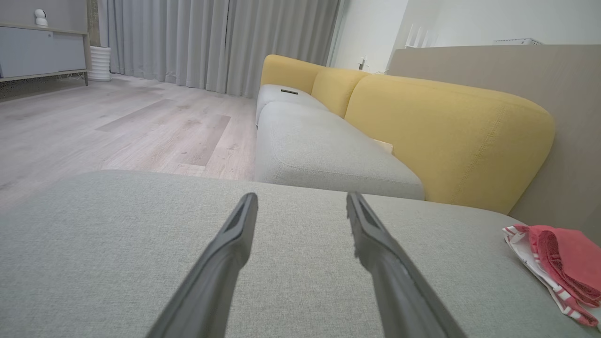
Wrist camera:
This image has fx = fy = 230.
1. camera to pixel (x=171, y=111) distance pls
208.6cm
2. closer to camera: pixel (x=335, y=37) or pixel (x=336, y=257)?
pixel (x=336, y=257)
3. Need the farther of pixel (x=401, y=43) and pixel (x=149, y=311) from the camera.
pixel (x=401, y=43)
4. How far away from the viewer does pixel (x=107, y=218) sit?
28.8cm
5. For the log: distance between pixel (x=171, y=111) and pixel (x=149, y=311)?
228.9cm
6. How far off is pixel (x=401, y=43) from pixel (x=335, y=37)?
184.9cm
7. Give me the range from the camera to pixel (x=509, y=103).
65.8cm
